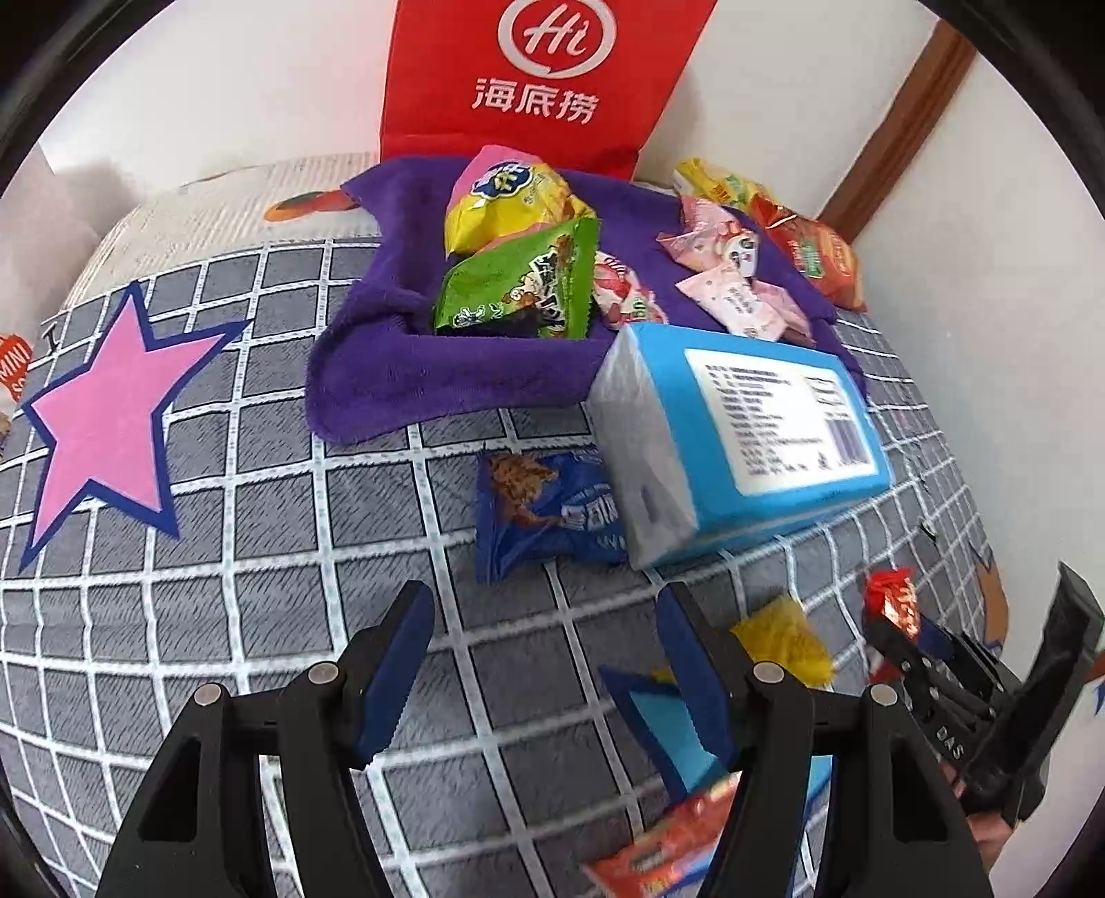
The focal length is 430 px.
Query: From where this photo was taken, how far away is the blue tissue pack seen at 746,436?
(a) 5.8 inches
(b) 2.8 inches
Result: a
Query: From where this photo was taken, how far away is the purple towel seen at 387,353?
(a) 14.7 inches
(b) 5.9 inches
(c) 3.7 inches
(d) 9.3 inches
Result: b
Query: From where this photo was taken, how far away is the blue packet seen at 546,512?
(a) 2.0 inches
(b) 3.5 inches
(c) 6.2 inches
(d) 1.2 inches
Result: c
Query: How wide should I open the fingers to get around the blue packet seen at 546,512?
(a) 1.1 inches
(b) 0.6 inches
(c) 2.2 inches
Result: c
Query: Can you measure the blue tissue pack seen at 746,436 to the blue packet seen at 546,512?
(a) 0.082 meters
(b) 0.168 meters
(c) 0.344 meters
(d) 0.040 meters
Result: a
